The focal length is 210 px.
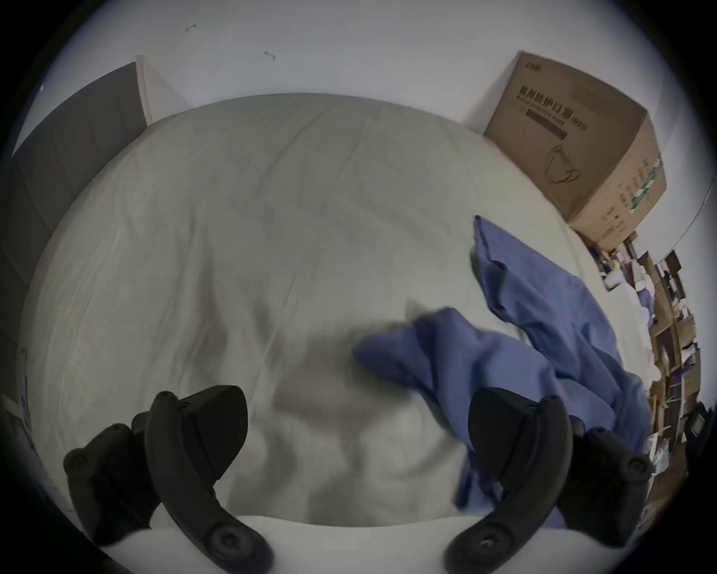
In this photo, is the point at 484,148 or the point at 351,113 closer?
the point at 351,113

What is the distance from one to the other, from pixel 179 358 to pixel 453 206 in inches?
13.12

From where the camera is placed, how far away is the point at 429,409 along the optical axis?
0.414 feet

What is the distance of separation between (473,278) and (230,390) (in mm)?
214

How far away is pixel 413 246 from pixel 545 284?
20.3cm

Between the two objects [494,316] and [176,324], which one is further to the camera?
[494,316]

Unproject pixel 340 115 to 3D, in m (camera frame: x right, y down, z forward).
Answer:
(-0.043, -0.406, 0.393)

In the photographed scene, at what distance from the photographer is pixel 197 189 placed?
199 millimetres

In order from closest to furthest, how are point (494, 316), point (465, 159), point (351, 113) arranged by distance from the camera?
point (494, 316) → point (465, 159) → point (351, 113)

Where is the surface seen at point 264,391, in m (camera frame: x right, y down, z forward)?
(-0.060, 0.066, 0.116)

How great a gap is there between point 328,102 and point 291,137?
333 mm

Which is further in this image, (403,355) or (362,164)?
(362,164)

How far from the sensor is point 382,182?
25.0cm

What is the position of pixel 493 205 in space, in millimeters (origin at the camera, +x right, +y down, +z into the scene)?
(221, -135, 287)

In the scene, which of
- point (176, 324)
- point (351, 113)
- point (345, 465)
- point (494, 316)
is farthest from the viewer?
point (351, 113)

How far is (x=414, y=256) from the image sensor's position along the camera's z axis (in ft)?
0.63

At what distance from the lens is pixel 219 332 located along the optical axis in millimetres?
128

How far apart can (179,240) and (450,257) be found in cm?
27.7

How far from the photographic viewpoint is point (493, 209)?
28.0 cm

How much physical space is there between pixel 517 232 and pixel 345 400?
0.33 metres

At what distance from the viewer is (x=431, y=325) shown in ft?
0.46

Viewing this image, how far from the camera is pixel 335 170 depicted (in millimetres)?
248

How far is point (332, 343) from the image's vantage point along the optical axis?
140mm
